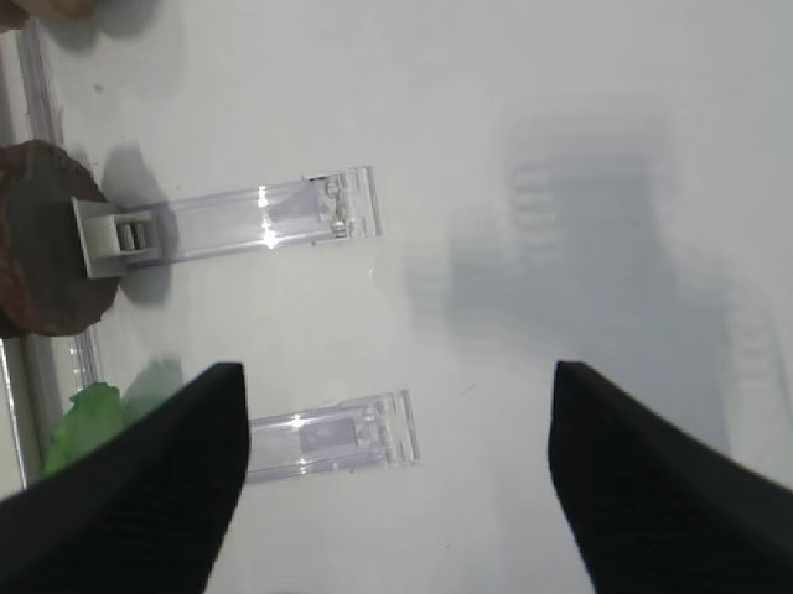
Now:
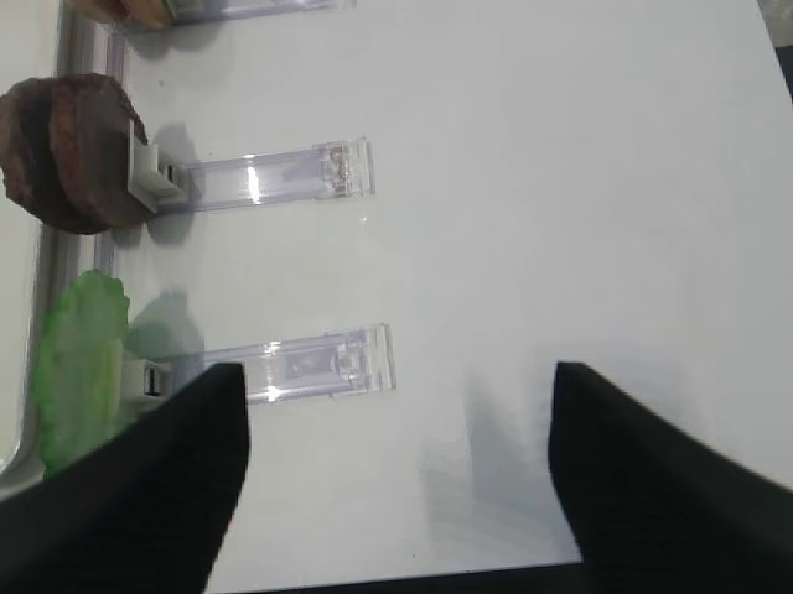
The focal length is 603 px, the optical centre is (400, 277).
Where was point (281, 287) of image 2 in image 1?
[285, 352]
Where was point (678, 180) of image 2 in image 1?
[742, 209]
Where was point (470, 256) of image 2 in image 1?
[495, 311]
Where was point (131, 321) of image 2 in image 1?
[124, 397]
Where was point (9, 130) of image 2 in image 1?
out of view
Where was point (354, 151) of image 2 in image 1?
[353, 184]
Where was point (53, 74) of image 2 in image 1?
out of view
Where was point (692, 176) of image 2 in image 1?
[758, 204]
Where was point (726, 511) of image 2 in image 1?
on the gripper
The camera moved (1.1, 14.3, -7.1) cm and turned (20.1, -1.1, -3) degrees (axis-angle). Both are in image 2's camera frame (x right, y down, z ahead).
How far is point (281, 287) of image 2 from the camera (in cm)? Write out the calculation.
Match in image 1: (285, 352)
Lens distortion: small
With the camera's turn undone = (285, 352) rotated by (-20.1, 1.1, 3) degrees = (275, 579)
Parallax in y = 579 - 287 = 292 px
Pixels from centre = 579 - 277 = 302 px
Depth = (focal length * move down - pixels from centre * move ahead) / parallax = (603 * 14.3 - 302 * (-7.1)) / 292 = (8622.9 - (-2144.2)) / 292 = 10767.1 / 292 = 36.9 cm
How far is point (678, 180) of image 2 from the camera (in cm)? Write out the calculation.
Match in image 1: (742, 209)
Lens distortion: small
With the camera's turn undone = (742, 209) rotated by (-20.1, 1.1, 3) degrees = (765, 443)
Parallax in y = 443 - 180 = 263 px
Pixels from centre = 443 - 277 = 166 px
Depth = (focal length * move down - pixels from centre * move ahead) / parallax = (603 * 14.3 - 166 * (-7.1)) / 263 = (8622.9 - (-1178.6)) / 263 = 9801.5 / 263 = 37.3 cm
